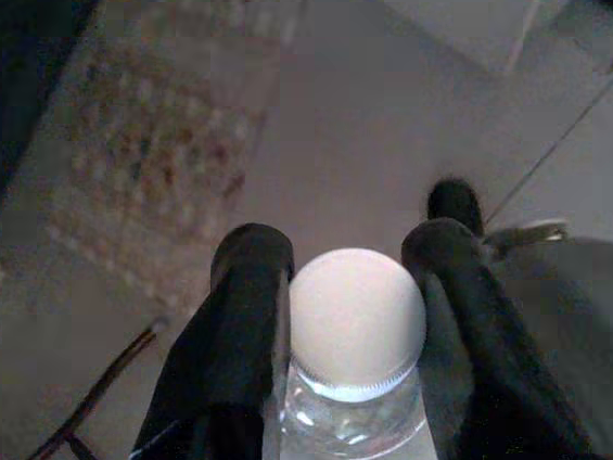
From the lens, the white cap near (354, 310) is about 8.2 cm away.
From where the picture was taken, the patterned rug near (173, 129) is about 75.3 cm away.
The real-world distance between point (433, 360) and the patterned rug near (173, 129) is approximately 74.5 cm.
